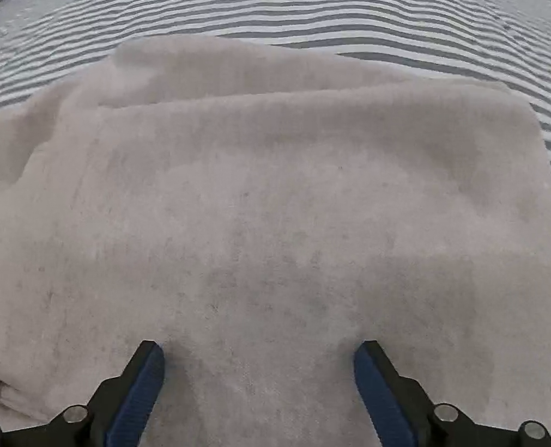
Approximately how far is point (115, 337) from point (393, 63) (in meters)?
0.238

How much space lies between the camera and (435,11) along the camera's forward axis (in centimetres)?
25.6

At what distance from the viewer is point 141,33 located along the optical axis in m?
0.253

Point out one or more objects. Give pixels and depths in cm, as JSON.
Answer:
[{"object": "pants", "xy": [232, 216], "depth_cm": 14.8}]

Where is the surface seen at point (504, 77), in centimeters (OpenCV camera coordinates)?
(18.6, -12.5, 20.6)

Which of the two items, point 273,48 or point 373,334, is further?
point 273,48

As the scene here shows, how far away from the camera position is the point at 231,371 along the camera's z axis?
0.124 meters

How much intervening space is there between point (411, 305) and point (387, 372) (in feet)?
0.135

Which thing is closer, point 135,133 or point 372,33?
point 135,133

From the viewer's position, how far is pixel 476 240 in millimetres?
136

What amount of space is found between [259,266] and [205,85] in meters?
0.119

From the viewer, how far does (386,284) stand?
0.131m

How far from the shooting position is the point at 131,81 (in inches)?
7.58

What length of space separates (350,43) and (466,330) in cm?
20.6

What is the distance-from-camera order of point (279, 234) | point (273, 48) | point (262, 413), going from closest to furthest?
point (262, 413), point (279, 234), point (273, 48)

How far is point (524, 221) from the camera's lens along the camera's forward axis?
0.460ft

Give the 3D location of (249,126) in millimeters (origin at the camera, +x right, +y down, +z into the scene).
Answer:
(-13, -50, 166)

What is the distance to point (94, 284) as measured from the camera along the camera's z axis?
0.141 meters
